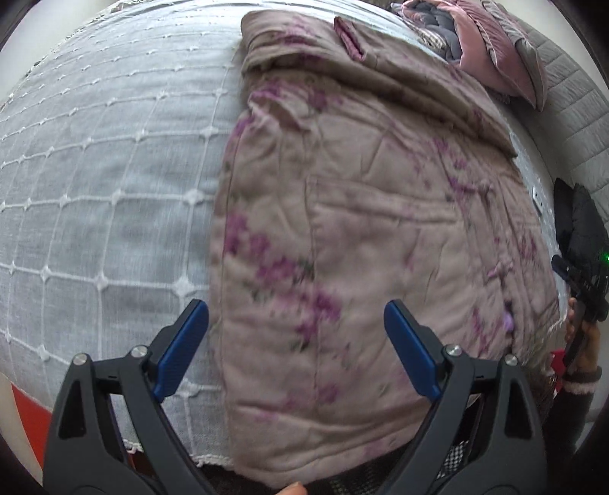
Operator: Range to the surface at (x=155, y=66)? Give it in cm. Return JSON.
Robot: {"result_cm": 21}
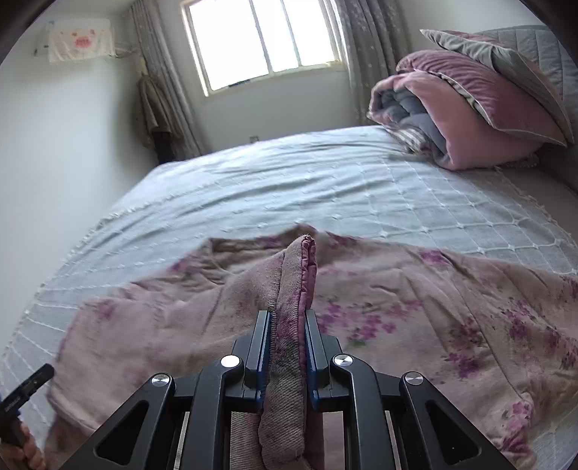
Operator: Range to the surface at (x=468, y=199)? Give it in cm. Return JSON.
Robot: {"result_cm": 36}
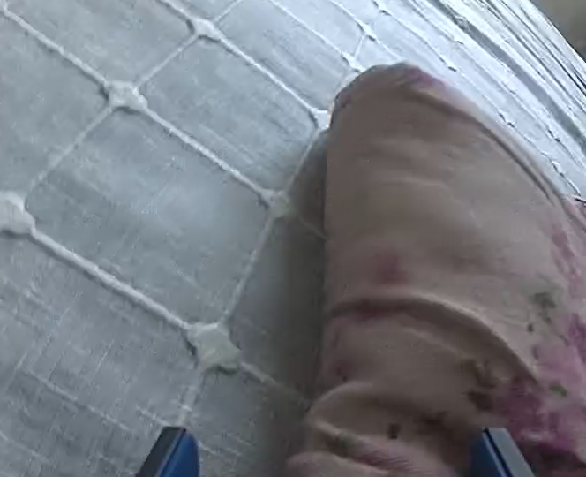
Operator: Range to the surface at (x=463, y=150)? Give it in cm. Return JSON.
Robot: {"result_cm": 18}
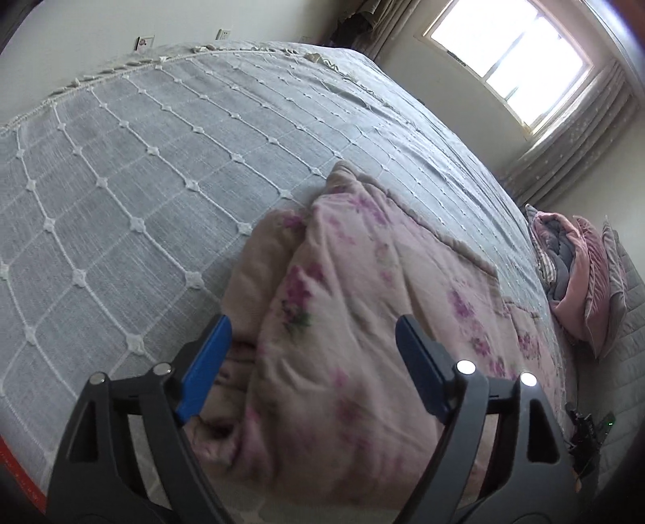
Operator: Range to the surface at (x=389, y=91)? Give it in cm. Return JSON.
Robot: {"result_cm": 79}
